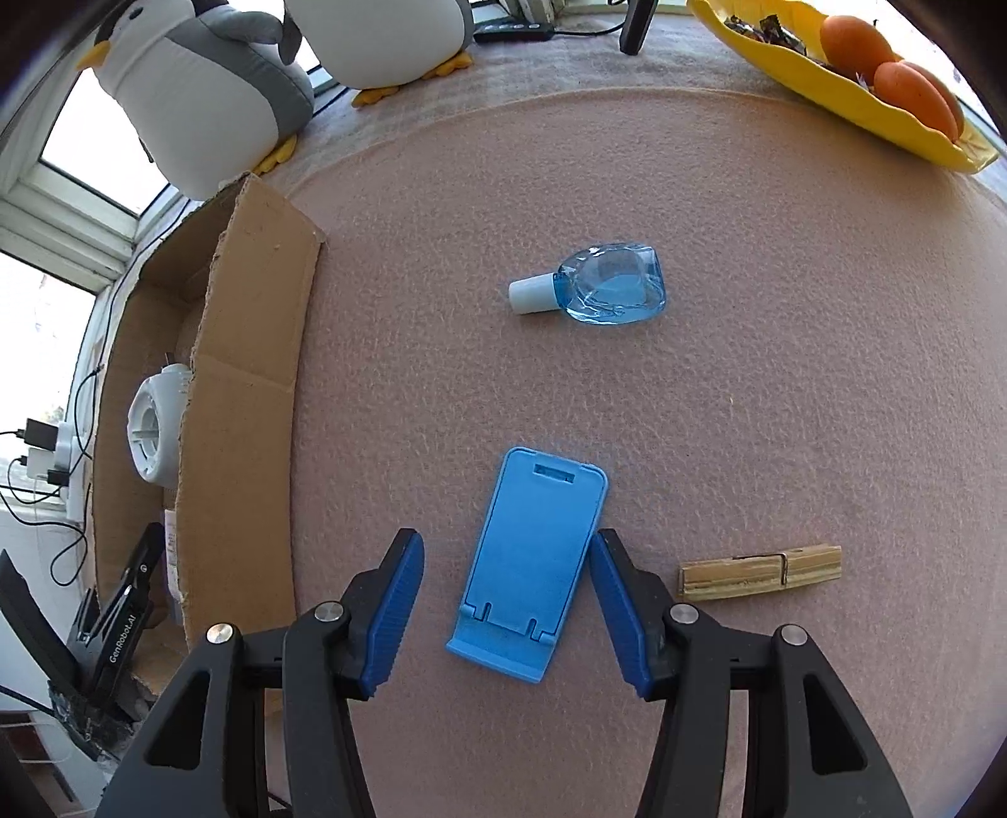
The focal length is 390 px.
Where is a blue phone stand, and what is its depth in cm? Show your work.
Location: (535, 554)
Endpoints: (476, 547), (578, 579)
Size in pixels = √((578 − 476)² + (579 − 547)²) = 107 px
Physical size ≈ 3.5 cm
Distance from the camera = focal length × physical size / size in pixels = 390 × 3.5 / 107 = 12.8 cm
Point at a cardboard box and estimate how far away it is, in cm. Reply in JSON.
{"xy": [251, 352], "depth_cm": 13.4}
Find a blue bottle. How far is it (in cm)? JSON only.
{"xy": [598, 287], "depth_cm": 12.2}
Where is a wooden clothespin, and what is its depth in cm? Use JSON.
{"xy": [759, 573], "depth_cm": 9.5}
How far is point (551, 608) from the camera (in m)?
0.117
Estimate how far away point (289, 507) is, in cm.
15.9
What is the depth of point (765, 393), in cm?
11.3
